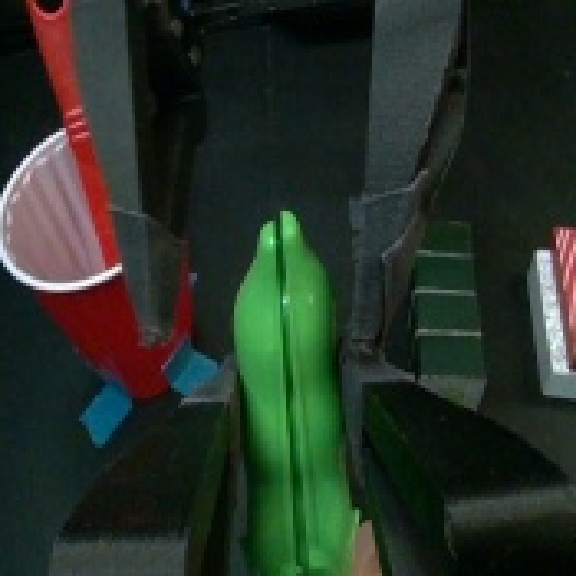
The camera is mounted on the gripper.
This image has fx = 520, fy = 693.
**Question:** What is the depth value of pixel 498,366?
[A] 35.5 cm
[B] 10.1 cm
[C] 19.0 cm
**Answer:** A

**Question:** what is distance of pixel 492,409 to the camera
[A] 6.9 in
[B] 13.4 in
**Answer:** B

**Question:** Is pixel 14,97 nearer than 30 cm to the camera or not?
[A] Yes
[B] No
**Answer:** B

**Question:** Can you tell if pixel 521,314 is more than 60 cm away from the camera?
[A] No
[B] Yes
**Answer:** A

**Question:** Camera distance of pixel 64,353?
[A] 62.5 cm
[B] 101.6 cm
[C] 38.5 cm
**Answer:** C

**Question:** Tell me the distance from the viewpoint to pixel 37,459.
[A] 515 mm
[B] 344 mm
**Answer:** B

